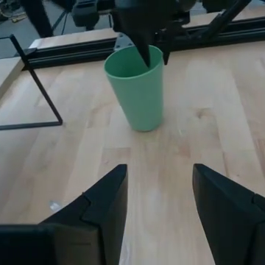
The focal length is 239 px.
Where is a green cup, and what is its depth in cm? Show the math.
Pixel: (137, 87)
Edges: (113, 88), (162, 88)
Size in the image = 162 - 113 = 49 px
Real size ≈ 7.2 cm
Depth = focal length × real size / size in the image = 239 × 7.2 / 49 = 35.1 cm
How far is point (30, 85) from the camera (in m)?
0.583
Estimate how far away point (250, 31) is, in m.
0.535
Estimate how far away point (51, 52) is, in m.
0.644
